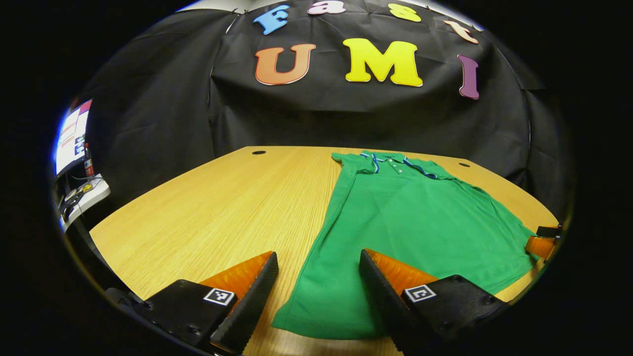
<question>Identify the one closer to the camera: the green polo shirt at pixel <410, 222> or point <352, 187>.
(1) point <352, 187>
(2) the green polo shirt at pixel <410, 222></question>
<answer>2</answer>
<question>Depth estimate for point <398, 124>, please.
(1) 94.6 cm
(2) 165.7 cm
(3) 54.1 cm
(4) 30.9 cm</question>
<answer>3</answer>
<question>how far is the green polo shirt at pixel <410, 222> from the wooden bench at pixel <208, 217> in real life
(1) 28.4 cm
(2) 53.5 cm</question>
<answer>1</answer>
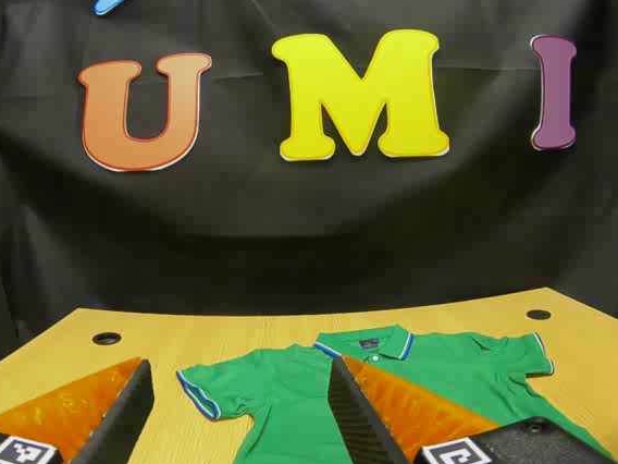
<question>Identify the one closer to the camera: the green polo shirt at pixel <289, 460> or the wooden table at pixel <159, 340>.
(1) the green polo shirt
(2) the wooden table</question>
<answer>1</answer>
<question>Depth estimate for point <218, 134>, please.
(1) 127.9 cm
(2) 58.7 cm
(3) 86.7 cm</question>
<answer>2</answer>
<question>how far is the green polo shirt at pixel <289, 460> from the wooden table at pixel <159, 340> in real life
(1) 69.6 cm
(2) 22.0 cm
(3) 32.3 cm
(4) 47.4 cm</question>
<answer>3</answer>
